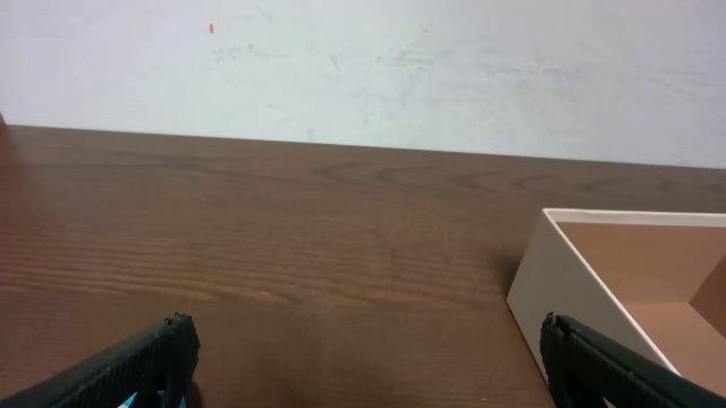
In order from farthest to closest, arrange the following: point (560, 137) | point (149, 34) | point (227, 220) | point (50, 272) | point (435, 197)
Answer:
point (560, 137), point (149, 34), point (435, 197), point (227, 220), point (50, 272)

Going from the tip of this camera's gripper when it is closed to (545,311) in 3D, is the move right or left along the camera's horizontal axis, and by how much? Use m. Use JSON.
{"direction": "right", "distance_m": 0.135}

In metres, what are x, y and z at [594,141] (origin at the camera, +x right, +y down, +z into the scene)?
(0.383, -0.106, 0.611)

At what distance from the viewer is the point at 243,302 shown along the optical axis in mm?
313

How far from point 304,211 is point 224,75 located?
0.888 feet

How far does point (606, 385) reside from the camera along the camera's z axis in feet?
0.225

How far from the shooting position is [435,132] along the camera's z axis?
59.9 cm

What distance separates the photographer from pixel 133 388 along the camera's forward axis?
73mm

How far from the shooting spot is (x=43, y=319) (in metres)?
0.282

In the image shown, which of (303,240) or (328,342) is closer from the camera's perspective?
(328,342)

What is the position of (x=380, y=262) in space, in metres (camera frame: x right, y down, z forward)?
(0.014, 0.058, 0.372)

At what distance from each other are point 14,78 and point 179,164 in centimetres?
30.4

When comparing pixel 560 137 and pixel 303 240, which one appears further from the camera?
pixel 560 137

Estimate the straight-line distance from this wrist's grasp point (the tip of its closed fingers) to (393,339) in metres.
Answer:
0.214

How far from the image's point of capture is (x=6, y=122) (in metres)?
0.588

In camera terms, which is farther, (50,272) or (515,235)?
(515,235)

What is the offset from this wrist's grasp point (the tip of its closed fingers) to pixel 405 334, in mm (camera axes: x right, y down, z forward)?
(33, 72, 203)

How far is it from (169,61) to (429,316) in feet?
1.682

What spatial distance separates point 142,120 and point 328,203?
0.364 meters

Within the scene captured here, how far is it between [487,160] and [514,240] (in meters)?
0.214

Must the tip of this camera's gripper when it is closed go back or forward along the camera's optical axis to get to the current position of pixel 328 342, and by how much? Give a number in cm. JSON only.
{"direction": "forward", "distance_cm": 19.1}

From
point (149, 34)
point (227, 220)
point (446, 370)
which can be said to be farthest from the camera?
point (149, 34)

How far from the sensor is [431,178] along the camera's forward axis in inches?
20.91

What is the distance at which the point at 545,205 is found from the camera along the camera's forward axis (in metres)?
0.493

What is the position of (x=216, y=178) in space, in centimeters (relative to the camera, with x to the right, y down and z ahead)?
(-19.9, -3.5, 48.7)

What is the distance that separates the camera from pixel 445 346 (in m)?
0.292

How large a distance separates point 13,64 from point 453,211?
67.2 centimetres
